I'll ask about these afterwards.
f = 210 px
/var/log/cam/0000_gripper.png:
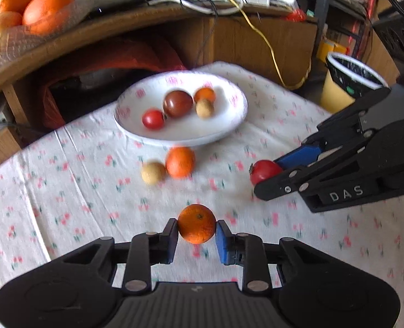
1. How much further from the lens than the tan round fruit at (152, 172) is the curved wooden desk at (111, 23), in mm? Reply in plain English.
Depth difference is 38 mm.
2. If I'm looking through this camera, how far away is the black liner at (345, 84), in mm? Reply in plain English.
Somewhere near 534 mm.
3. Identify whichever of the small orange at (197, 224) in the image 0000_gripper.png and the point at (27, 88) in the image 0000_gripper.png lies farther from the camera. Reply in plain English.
It would be the point at (27, 88) in the image 0000_gripper.png.
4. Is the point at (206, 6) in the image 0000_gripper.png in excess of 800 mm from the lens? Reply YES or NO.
NO.
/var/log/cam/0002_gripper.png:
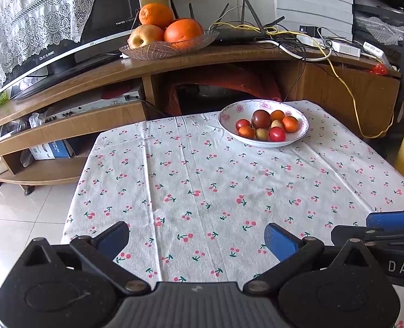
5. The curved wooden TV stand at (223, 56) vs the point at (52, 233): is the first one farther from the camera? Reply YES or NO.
NO.
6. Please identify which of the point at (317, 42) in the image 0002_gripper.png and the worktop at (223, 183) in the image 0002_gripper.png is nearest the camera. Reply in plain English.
The worktop at (223, 183) in the image 0002_gripper.png is in front.
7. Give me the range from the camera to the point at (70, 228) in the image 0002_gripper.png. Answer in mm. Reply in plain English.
Maybe 249 mm.
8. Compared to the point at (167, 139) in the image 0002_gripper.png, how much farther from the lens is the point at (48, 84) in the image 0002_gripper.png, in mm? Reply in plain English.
Roughly 117 mm.
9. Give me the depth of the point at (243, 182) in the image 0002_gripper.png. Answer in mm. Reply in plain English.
The depth is 311 mm.
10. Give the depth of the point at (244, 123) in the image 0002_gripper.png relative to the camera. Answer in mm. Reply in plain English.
That's 393 mm.
